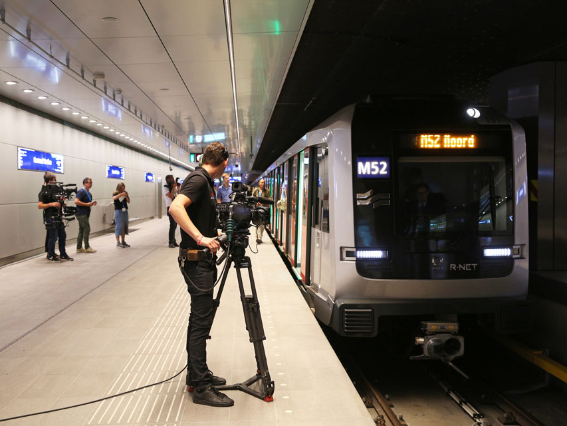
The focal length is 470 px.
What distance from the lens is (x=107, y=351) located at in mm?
4472

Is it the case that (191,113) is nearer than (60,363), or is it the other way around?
(60,363)

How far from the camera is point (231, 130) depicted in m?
17.5

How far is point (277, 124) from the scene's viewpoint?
14.4 metres

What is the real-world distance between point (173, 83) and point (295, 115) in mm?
3856

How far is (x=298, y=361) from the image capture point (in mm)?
4092

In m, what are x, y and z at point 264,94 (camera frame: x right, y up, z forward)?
(-0.44, 2.81, 11.09)

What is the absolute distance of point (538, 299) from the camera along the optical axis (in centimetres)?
547

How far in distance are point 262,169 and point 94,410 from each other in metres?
44.0

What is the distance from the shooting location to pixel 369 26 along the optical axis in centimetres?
562

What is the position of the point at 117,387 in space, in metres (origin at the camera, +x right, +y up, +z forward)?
(-1.26, -1.33, 3.59)

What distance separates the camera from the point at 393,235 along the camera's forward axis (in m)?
4.53

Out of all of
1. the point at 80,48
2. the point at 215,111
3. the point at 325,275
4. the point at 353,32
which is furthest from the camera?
the point at 215,111

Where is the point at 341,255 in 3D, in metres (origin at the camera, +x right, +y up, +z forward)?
(0.57, -0.41, 4.52)

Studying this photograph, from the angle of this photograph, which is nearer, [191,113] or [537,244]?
[537,244]

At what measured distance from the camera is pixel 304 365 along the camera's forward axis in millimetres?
3996

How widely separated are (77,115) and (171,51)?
21.4 feet

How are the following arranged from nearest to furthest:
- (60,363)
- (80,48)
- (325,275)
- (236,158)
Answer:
(60,363) < (325,275) < (80,48) < (236,158)

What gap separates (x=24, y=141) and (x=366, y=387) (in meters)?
9.77

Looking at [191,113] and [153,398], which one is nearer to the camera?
[153,398]

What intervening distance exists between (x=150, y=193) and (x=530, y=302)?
2348 centimetres

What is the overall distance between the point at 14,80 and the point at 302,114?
6592 millimetres

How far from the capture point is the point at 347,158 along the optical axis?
15.1 ft
